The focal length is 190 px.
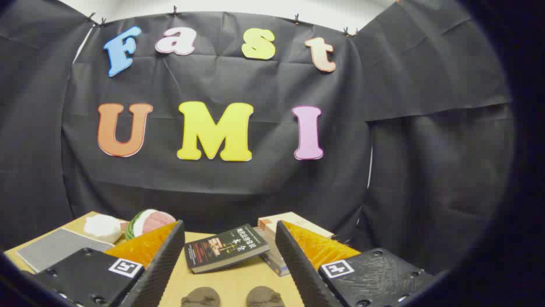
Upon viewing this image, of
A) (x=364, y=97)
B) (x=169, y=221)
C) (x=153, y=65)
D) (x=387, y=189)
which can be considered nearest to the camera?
(x=169, y=221)

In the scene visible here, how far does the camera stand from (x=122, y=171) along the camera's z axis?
2.274 ft

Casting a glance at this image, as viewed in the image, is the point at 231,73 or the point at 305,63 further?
the point at 305,63

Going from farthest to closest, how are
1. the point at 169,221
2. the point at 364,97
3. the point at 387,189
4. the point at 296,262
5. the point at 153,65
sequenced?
1. the point at 364,97
2. the point at 387,189
3. the point at 153,65
4. the point at 169,221
5. the point at 296,262

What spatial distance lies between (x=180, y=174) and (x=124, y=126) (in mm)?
414

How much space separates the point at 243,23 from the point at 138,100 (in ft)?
2.609

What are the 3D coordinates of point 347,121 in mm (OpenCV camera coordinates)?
(442, -199, 1013)

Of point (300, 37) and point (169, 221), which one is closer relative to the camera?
point (169, 221)

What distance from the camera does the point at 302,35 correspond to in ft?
3.165

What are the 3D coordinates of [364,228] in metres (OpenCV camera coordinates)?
(0.595, 0.535, 0.976)

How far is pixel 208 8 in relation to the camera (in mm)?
789

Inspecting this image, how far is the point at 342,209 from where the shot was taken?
101.0cm

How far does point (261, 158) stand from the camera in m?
0.888

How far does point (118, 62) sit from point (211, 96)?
65.6 cm

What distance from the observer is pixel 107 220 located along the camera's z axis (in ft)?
1.418

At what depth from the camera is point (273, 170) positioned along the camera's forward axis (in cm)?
89.9

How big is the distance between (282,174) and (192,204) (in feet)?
1.495

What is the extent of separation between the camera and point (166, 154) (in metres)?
0.768

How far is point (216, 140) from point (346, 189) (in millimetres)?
773

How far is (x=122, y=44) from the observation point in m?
0.669

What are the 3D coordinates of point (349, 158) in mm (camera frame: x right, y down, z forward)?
(442, 41, 1010)

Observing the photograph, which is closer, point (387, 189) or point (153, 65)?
point (153, 65)

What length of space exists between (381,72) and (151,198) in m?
1.468
